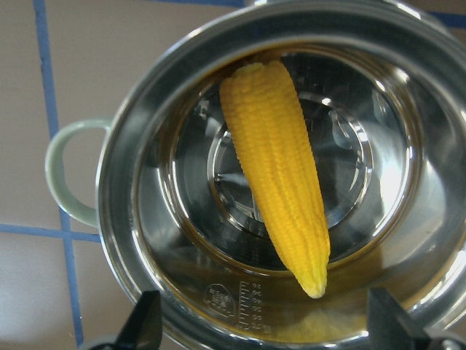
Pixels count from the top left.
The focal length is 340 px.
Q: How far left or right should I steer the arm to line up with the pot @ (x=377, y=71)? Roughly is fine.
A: Looks like 3 in right.
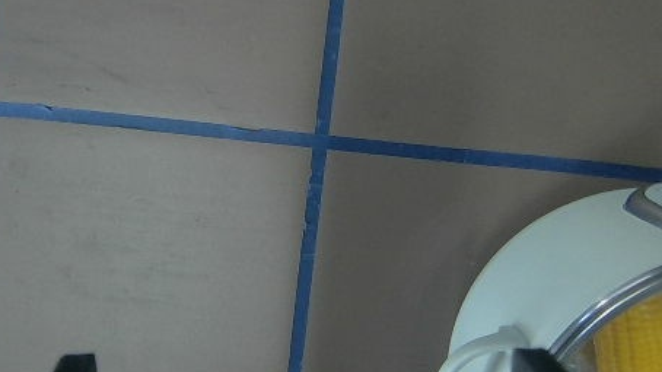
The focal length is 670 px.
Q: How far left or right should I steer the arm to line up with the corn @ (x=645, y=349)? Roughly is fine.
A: Looks like 8 in right.
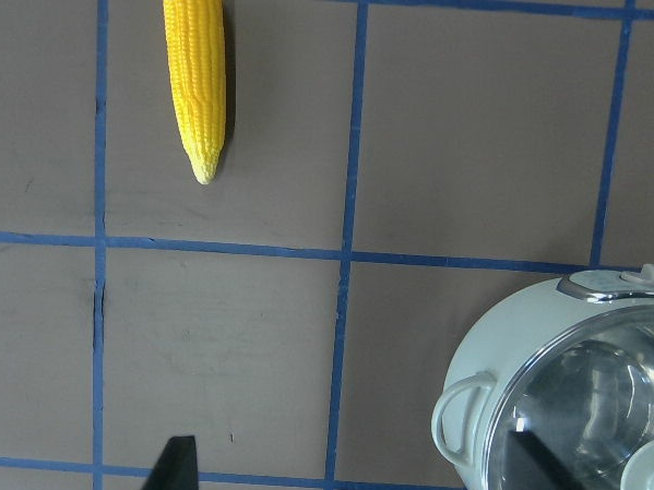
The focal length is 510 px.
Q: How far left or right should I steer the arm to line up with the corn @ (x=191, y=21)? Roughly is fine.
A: Looks like 4 in left.
